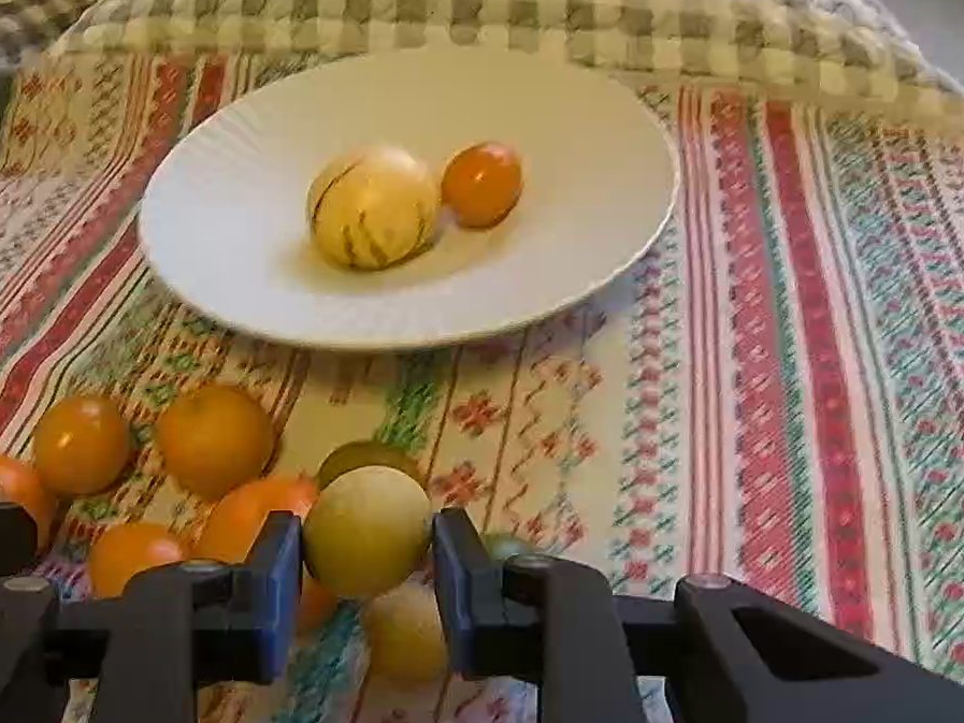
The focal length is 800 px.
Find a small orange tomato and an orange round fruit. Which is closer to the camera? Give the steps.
Small orange tomato: at (482, 179), depth ≈ 31.5 cm
Orange round fruit: at (213, 437), depth ≈ 24.5 cm
Comparison: 24.5 < 31.5
Answer: orange round fruit
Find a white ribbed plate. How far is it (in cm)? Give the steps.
Location: (225, 204)
Opposite edges: (140, 223), (676, 175)
Span in the image = √((676 - 140)² + (223 - 175)²) = 538 px
Physical span ≈ 20.8 cm
Depth = focal length × physical span / span in the image = 800 × 20.8 / 538 = 30.9 cm
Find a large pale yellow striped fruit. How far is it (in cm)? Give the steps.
Location: (374, 199)
Opposite edges: (307, 207), (439, 207)
Span in the image = 439 - 307 = 132 px
Physical span ≈ 5.1 cm
Depth = focal length × physical span / span in the image = 800 × 5.1 / 132 = 30.9 cm
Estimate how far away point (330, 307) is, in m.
0.281
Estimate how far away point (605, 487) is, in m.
0.237
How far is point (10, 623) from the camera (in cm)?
7.9
